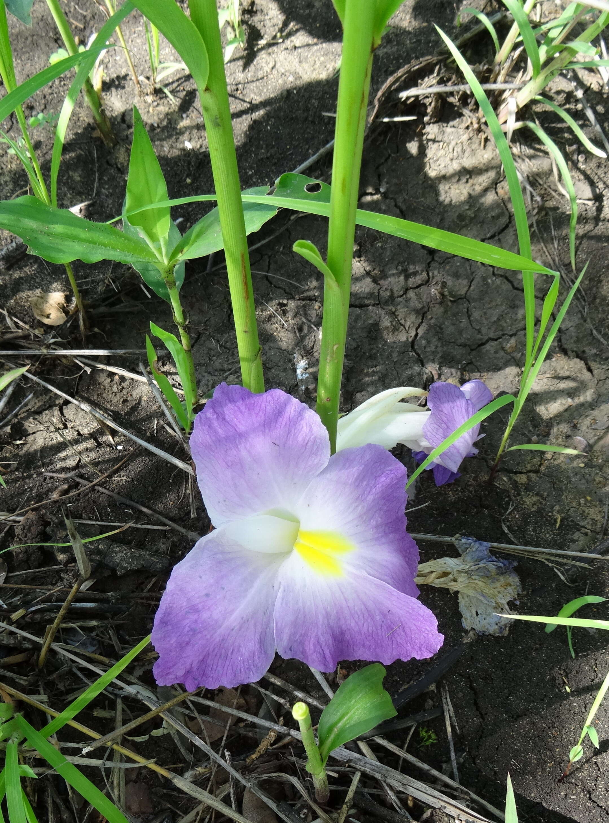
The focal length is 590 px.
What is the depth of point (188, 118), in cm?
33.6
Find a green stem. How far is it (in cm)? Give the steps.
Location: (182, 328)
Edge pixels: (169, 272), (195, 396)
Apparent size = sqrt((195 - 169)^2 + (396 - 272)^2) = 127 px
Physical size ≈ 4.8 cm
Distance from the camera = focal length * physical size / apparent size = 590 * 4.8 / 127 = 22.3 cm
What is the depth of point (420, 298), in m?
0.313
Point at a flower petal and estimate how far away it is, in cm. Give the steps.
Location: (349, 620)
Edge pixels: (275, 606), (443, 638)
Apparent size = sqrt((443 - 275)^2 + (638 - 606)^2) = 171 px
Physical size ≈ 4.8 cm
Distance from the camera = focal length * physical size / apparent size = 590 * 4.8 / 171 = 16.6 cm
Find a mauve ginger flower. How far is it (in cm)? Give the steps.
Location: (290, 551)
Edge pixels: (288, 396), (288, 655)
Apparent size = 655 - 396 = 259 px
Physical size ≈ 7.4 cm
Distance from the camera = focal length * physical size / apparent size = 590 * 7.4 / 259 = 16.9 cm
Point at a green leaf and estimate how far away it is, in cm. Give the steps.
Location: (510, 181)
Edge pixels: (436, 25), (530, 359)
Apparent size = sqrt((530 - 436)^2 + (359 - 25)^2) = 347 px
Physical size ≈ 11.4 cm
Distance from the camera = focal length * physical size / apparent size = 590 * 11.4 / 347 = 19.4 cm
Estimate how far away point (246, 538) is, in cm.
17.2
